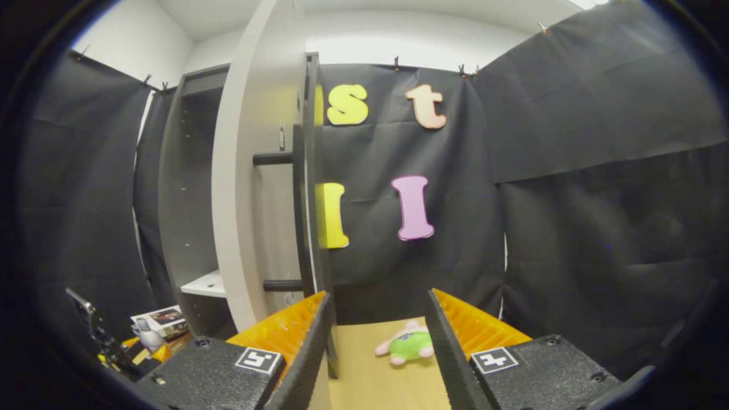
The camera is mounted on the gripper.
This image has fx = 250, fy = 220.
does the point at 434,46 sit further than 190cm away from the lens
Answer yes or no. No.
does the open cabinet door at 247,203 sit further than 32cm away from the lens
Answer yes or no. No.
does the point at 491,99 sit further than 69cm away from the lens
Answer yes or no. Yes.
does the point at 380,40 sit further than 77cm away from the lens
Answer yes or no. Yes.
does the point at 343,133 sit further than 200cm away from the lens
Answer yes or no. No.
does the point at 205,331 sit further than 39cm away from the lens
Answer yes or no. Yes.
